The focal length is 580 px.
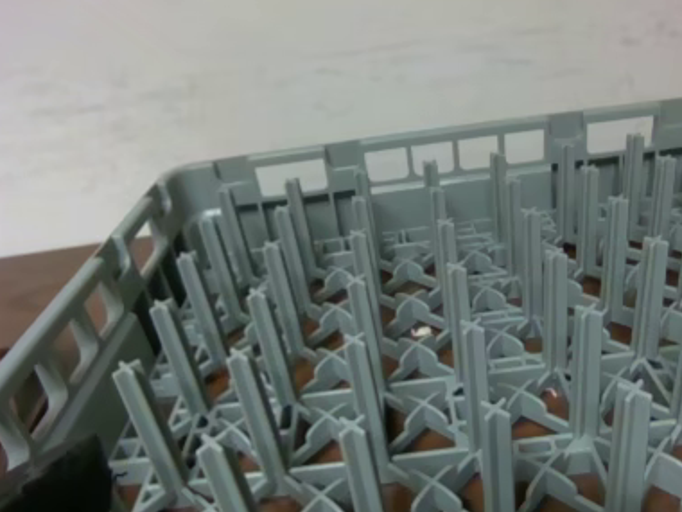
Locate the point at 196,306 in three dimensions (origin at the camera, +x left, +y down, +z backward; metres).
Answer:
(0.090, 0.032, -0.381)

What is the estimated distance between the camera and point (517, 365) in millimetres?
340

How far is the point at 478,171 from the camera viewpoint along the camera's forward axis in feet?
1.62

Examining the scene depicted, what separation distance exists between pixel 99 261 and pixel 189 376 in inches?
3.54

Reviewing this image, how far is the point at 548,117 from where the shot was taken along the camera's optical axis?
1.546 ft

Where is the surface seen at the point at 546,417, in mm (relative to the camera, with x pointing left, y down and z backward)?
(-110, 86, -298)

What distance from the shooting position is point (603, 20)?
534mm

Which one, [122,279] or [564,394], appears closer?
[564,394]

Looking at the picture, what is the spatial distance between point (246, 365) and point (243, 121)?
1.192ft

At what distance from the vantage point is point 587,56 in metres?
0.55

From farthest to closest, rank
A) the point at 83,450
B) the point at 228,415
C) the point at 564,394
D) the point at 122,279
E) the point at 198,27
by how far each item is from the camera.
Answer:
the point at 198,27
the point at 122,279
the point at 228,415
the point at 564,394
the point at 83,450

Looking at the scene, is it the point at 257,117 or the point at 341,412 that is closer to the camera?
the point at 341,412

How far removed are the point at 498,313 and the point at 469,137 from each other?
0.17m

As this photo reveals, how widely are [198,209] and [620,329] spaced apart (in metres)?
0.35

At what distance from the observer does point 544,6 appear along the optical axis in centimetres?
53.1

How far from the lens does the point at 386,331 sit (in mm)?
398

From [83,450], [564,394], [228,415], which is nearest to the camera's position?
[83,450]

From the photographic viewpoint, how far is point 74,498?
84mm

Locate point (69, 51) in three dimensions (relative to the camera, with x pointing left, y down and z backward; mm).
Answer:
(245, -186, -562)

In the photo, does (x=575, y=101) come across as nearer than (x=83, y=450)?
No

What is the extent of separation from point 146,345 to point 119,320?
0.101 feet

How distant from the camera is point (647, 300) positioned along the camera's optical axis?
1.003 ft

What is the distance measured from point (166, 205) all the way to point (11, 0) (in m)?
0.24
